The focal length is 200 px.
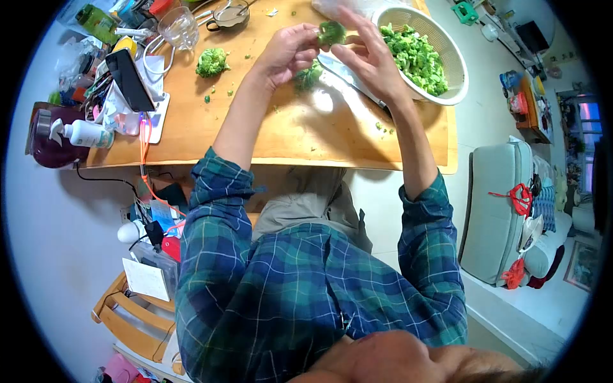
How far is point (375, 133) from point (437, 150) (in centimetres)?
16.7

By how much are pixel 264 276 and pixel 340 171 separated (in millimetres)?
350

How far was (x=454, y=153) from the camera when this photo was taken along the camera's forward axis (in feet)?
1.244

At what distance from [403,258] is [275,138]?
0.329 metres

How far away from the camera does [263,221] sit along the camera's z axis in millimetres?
531

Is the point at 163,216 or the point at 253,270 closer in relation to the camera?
the point at 253,270

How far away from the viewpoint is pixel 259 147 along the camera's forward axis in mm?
339

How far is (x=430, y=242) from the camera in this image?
271 mm

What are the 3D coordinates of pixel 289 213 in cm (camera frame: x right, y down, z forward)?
(-4.5, 6.7, 48.7)

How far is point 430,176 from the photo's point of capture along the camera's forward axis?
27.2 cm

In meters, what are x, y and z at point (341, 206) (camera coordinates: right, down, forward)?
(0.093, 0.055, 0.544)

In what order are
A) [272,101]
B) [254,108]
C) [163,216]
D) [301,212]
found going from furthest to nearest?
[163,216], [301,212], [272,101], [254,108]

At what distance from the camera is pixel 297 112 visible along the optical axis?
34.2 cm

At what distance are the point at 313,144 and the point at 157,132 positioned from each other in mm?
322

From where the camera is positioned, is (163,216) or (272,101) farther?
(163,216)

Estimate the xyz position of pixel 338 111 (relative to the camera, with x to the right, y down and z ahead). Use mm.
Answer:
(57, -140, 348)

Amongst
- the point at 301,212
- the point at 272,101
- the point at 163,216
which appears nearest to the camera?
the point at 272,101

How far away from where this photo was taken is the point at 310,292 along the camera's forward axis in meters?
0.264

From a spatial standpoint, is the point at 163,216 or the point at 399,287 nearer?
the point at 399,287

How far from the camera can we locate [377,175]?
3.676 ft

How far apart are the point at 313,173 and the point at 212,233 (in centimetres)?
29.7

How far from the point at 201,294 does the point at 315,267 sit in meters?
0.198

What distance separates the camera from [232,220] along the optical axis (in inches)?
11.68
